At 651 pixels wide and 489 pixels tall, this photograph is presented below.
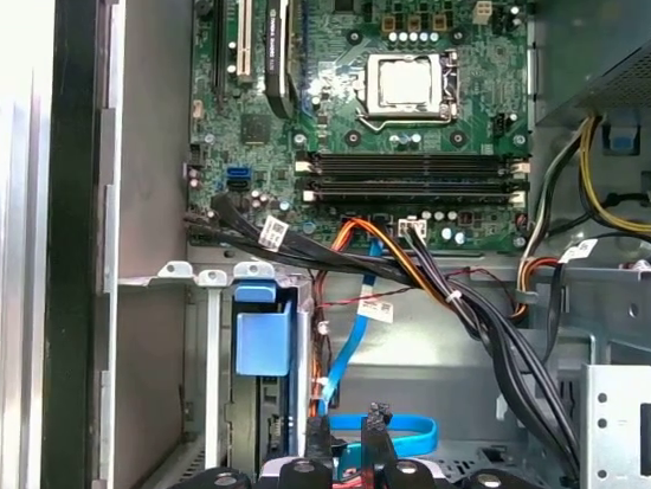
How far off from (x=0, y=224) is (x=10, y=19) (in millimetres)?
166

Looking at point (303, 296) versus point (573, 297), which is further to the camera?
point (573, 297)

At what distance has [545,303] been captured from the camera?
11.46 inches

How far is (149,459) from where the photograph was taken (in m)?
0.269

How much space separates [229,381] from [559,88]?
0.274m

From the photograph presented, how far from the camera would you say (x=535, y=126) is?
1.133 feet

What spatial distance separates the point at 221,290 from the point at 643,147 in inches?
12.64

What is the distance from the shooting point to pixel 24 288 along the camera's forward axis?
1.197 ft

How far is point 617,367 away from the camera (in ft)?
0.607

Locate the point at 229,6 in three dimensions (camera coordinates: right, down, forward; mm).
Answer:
(-71, -175, 345)

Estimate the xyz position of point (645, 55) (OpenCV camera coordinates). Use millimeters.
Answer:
(156, -92, 230)

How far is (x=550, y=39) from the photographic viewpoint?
1.056 ft

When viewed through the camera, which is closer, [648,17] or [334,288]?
[648,17]

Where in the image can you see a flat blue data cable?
(418, 444)

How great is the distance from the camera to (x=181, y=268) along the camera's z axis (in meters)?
0.197

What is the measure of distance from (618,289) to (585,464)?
8.4cm

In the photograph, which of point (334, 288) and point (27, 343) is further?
point (27, 343)

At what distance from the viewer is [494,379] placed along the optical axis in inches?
13.62
